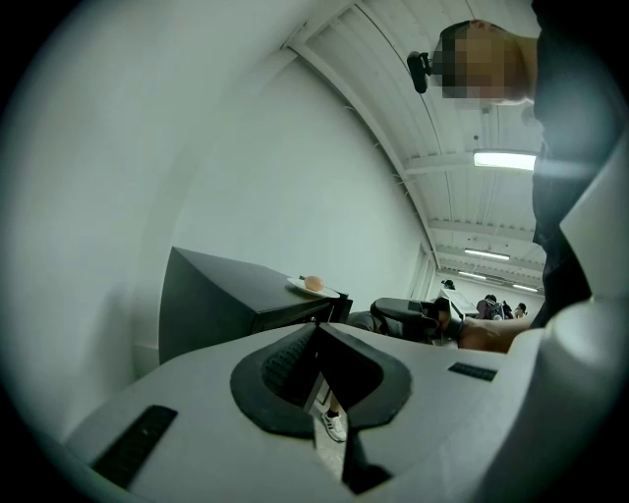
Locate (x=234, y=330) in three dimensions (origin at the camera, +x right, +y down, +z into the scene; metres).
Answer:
(-0.104, 0.102, 0.162)

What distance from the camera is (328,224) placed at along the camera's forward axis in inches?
49.07

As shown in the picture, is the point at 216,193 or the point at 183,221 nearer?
the point at 183,221

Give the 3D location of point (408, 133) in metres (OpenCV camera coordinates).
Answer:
(1.164, -1.480, 1.392)

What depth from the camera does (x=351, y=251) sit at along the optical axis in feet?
4.902

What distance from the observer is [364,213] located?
5.109 feet

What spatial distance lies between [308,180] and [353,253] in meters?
0.862

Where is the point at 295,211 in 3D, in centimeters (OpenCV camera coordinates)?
(-14.4, -27.6, 102.4)

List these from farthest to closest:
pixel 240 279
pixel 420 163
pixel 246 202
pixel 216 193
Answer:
pixel 420 163, pixel 246 202, pixel 216 193, pixel 240 279

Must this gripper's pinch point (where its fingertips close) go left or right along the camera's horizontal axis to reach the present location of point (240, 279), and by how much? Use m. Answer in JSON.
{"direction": "left", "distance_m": 0.157}

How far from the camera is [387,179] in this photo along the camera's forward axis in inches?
72.19

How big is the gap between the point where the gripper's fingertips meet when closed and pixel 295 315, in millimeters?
158

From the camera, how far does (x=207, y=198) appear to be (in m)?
0.660

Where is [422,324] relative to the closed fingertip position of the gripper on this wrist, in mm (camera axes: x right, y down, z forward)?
(163, 66, 85)

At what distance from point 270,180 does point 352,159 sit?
924 mm

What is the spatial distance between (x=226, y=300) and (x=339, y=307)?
37.0cm

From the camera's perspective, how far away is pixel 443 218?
266.3cm

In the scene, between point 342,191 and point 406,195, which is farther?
point 406,195

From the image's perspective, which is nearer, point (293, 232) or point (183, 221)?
point (183, 221)

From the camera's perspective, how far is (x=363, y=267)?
5.524 feet

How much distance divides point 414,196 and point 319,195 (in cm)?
206.2

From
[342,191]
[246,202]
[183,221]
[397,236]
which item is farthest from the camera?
[397,236]

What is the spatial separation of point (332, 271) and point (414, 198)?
7.010 feet

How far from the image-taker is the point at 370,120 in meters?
1.284

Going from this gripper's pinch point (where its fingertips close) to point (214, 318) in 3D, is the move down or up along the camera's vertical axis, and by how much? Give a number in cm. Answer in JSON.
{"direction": "down", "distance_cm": 4.7}

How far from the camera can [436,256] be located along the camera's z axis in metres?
4.217

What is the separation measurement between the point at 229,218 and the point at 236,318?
0.749m
